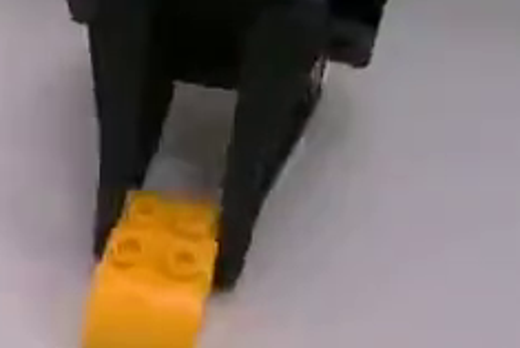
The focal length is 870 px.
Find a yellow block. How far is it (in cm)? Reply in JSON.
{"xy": [153, 282], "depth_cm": 24.1}
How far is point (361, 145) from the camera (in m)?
0.312
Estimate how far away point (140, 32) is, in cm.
24.7
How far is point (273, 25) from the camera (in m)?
0.239
